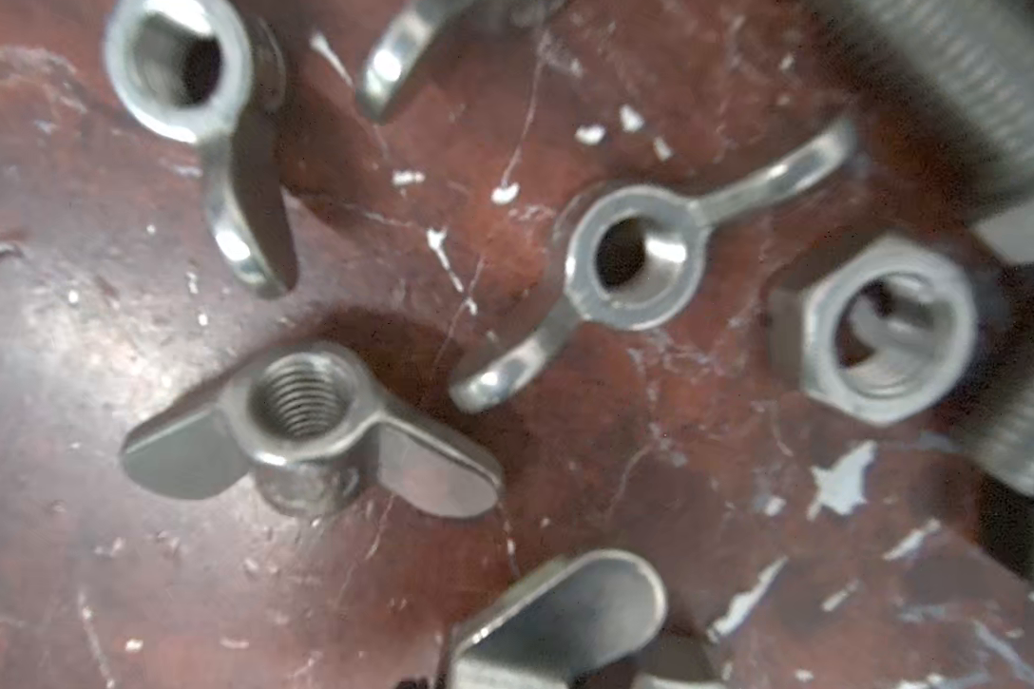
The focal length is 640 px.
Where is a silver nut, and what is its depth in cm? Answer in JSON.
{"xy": [890, 384], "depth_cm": 9.4}
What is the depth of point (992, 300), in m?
0.101
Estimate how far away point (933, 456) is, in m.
0.106
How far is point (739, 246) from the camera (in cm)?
9.8
